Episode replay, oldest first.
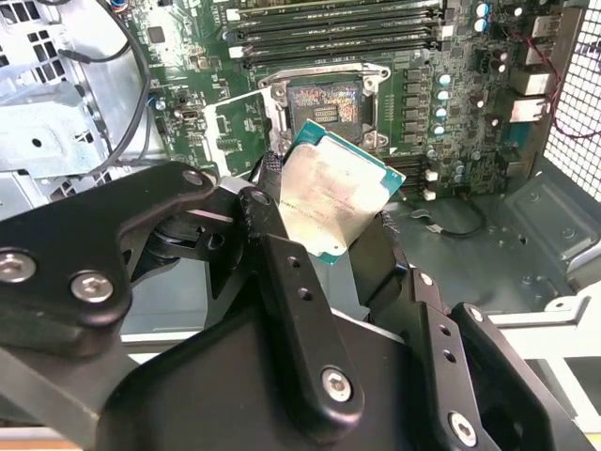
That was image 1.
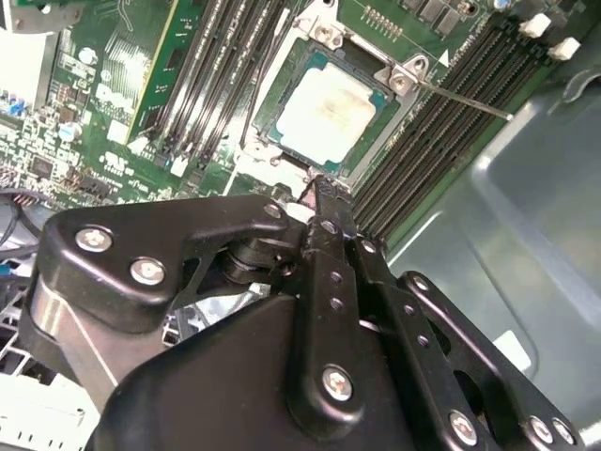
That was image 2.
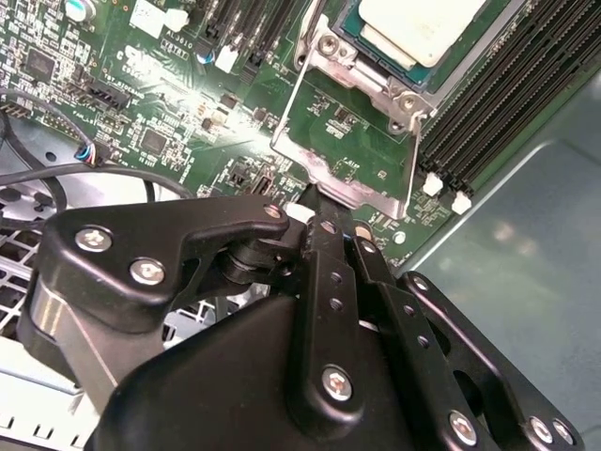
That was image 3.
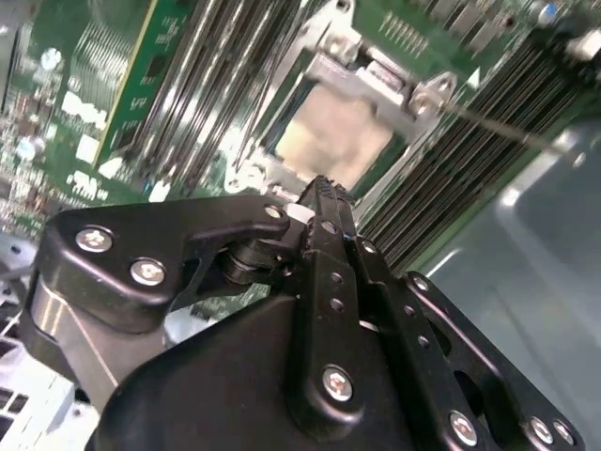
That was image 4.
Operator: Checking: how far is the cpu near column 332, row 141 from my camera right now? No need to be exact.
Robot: 0.17 m
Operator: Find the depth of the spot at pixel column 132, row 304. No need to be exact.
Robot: 0.06 m
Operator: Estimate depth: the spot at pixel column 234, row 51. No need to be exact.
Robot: 0.15 m
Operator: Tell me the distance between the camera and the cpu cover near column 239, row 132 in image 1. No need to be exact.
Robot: 0.32 m
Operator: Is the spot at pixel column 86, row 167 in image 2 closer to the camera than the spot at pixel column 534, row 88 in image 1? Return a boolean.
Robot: true
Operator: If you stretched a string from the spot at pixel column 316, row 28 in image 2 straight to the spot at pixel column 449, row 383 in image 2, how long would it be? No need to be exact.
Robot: 0.16 m
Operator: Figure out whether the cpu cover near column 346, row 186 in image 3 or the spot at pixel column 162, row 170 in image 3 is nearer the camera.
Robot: the cpu cover near column 346, row 186 in image 3
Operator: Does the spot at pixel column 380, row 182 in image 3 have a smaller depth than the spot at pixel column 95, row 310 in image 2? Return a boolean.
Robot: false
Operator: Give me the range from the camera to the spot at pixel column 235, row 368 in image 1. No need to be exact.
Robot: 0.06 m
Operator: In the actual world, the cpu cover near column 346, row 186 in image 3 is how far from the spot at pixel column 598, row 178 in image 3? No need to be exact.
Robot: 0.10 m
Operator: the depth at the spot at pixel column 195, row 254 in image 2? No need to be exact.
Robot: 0.09 m
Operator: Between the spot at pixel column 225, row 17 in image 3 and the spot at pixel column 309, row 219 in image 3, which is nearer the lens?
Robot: the spot at pixel column 309, row 219 in image 3
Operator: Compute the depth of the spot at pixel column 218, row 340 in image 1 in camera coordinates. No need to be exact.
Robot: 0.07 m
